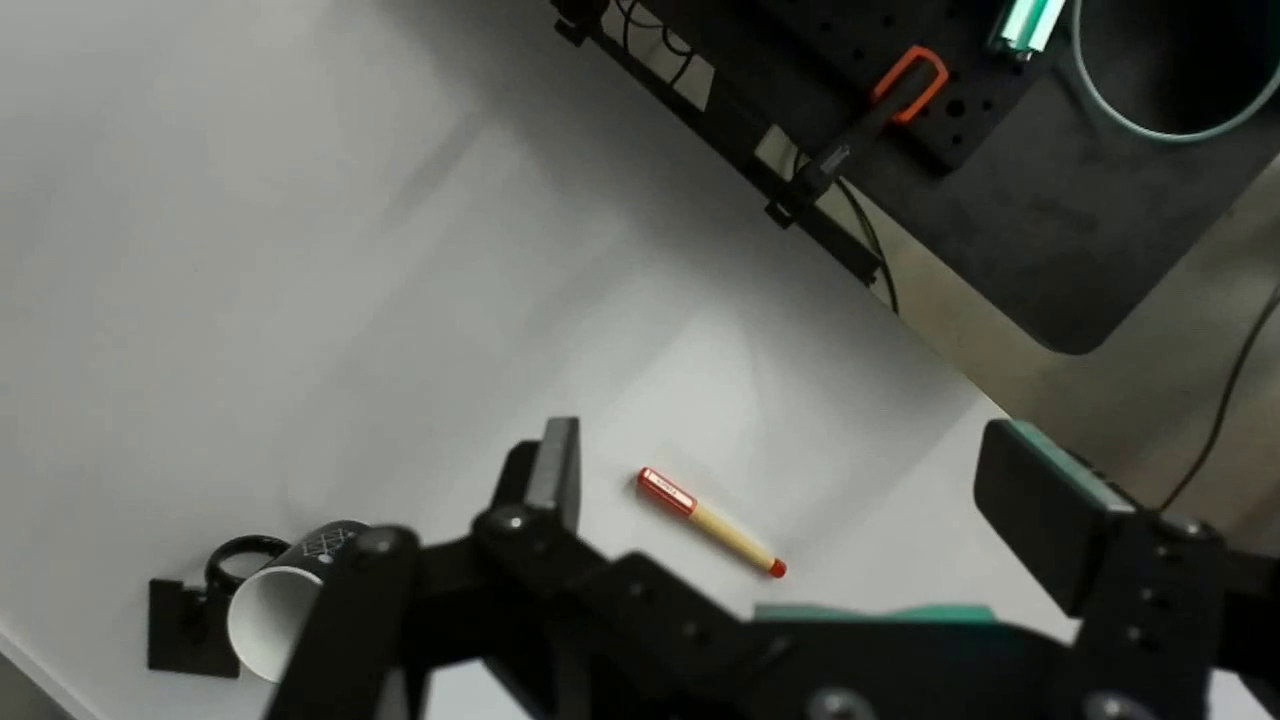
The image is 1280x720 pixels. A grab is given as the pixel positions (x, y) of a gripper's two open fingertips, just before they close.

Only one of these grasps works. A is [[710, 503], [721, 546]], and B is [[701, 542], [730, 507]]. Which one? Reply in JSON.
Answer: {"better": "B", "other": "slips"}

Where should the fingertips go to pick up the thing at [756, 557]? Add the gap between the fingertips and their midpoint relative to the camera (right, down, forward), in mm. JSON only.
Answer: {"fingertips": [[697, 541], [725, 502]], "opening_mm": 37, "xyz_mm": [55, 122, 558]}

